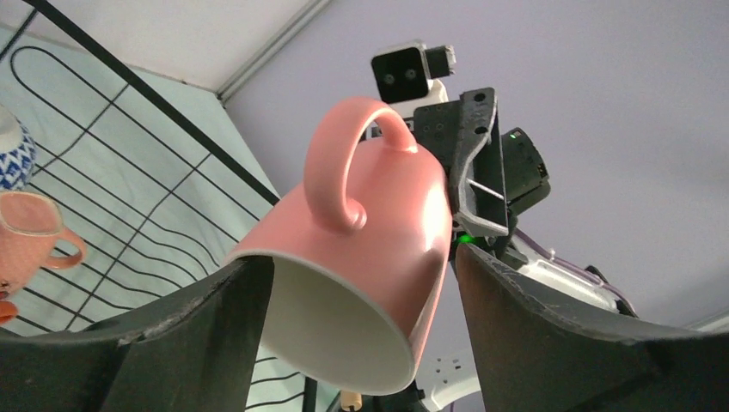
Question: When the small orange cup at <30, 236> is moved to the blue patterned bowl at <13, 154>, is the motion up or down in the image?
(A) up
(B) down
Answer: A

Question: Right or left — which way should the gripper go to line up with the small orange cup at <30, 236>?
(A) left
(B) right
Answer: A

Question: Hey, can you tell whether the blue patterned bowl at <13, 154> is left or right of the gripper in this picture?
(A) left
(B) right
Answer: A

